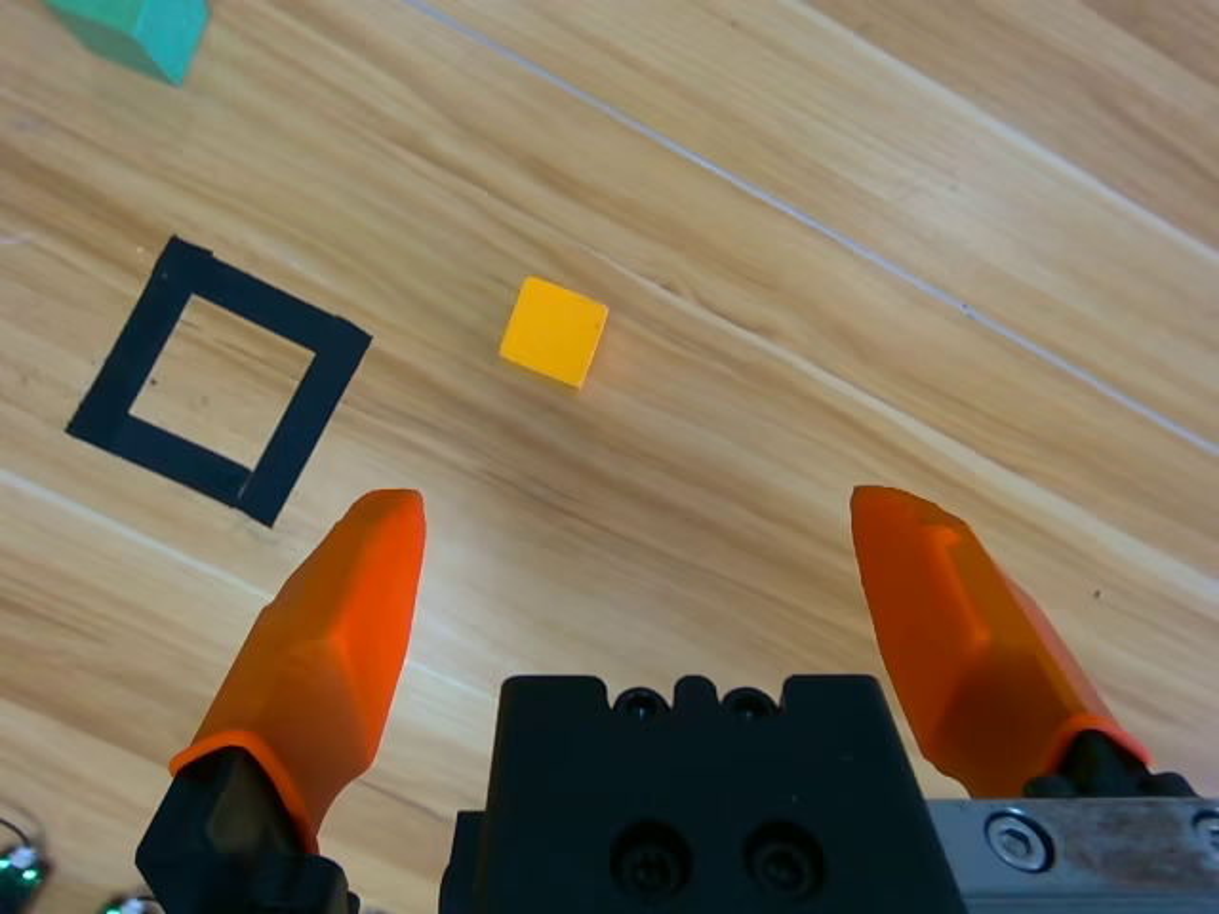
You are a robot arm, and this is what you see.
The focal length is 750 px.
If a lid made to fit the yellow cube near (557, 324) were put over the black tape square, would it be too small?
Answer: yes
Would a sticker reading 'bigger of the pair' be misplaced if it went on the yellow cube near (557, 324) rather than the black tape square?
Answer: yes
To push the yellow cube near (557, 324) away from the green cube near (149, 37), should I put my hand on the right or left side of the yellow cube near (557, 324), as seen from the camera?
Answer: left
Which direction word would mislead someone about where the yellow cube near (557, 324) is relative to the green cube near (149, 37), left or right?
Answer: left
